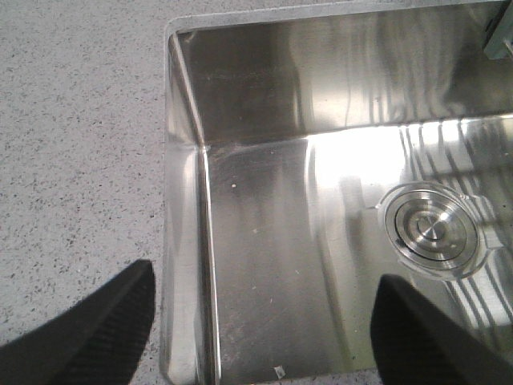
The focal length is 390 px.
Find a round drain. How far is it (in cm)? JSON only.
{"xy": [430, 226], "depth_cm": 51.0}
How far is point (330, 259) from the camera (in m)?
0.48
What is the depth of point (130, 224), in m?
0.28
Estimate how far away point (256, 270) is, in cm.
47.2
